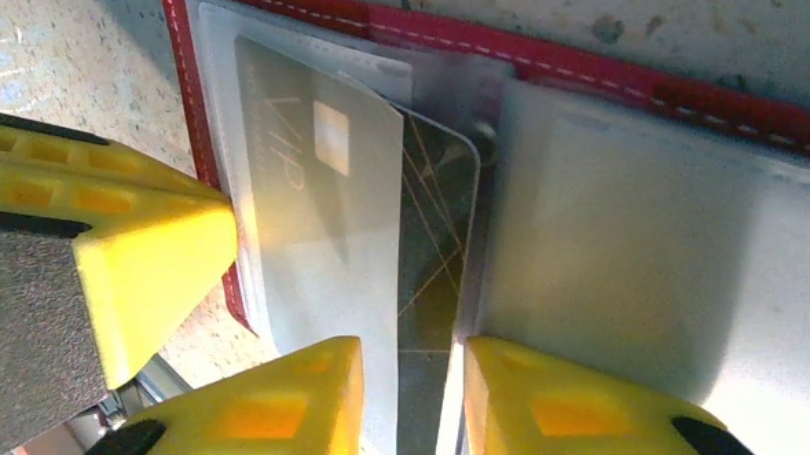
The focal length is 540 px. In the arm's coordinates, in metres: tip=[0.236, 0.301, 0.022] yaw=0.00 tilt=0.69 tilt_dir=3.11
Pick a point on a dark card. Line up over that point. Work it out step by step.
Dark card: pixel (436, 226)
Where the gripper would land: (431, 346)
Offset right in the picture ≈ 0.001 m
Offset up in the picture ≈ 0.026 m
Picture right, in the arm's axes = (cos(yaw), sin(yaw)) = (cos(0.00), sin(0.00)) = (1.000, 0.000)
Picture up, in the arm's axes = (-sin(yaw), cos(yaw)) = (0.000, 1.000)
Move = offset right · picture right + offset up · picture up = 0.001 · (1.000, 0.000) + 0.026 · (0.000, 1.000) = (0.001, 0.026) m
New position = tip + move = (0.236, 0.301) + (0.001, 0.026) = (0.237, 0.327) m
Length of the move = √(0.001² + 0.026²) = 0.026 m
Lined up already (within 0.02 m)? 0.026 ≥ 0.02, so no
